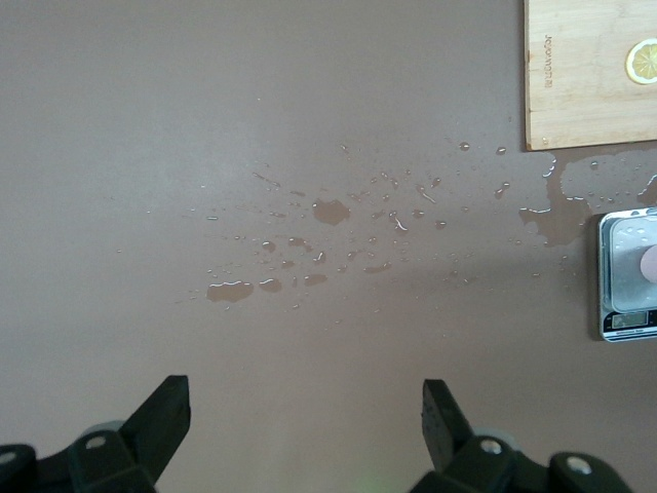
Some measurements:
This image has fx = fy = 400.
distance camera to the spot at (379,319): 0.629 m.
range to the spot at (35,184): 0.588 m.
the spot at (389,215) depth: 0.602 m.
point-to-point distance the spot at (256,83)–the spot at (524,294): 0.516 m.
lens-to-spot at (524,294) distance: 0.624 m.
